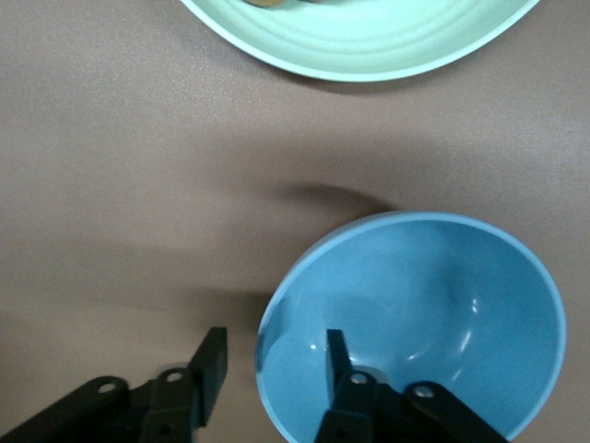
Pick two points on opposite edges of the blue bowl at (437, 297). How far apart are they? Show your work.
Actual span ≈ 12.9 cm
Opposite edges: (260, 328), (564, 324)
Apparent span = √((564 - 260)² + (328 - 324)²) = 304 px
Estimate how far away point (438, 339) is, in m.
0.201
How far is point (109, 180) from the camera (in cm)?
18.4
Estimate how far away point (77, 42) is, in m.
0.167
